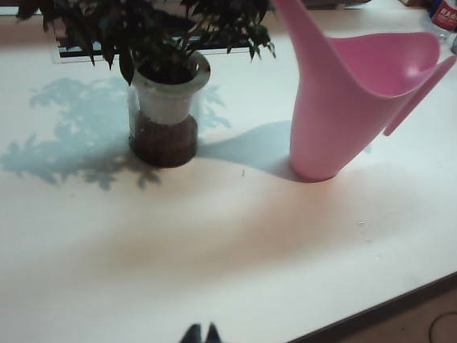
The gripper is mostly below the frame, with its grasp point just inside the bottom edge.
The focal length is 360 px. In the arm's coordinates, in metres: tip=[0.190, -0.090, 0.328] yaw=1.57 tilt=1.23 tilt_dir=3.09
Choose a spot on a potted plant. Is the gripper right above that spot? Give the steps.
Potted plant: at (156, 43)
Going straight down, the gripper lands: below the picture
Gap right in the picture ≈ -0.060 m
Gap up in the picture ≈ 0.292 m
Picture right, in the arm's axes = (cos(yaw), sin(yaw)) = (cos(1.57), sin(1.57)) = (0.001, 1.000)
Picture up, in the arm's axes = (-sin(yaw), cos(yaw)) = (-1.000, 0.001)
Move = gap right × picture right + gap up × picture up = -0.060 × (0.001, 1.000) + 0.292 × (-1.000, 0.001) = (-0.292, -0.060) m
Goal = tip + move = (0.190, -0.090) + (-0.292, -0.060) = (-0.102, -0.150) m
Length of the move = √((-0.292)² + (-0.060)²) = 0.298 m
Lined up (within 0.02 m)? 0.298 ≥ 0.02, so no
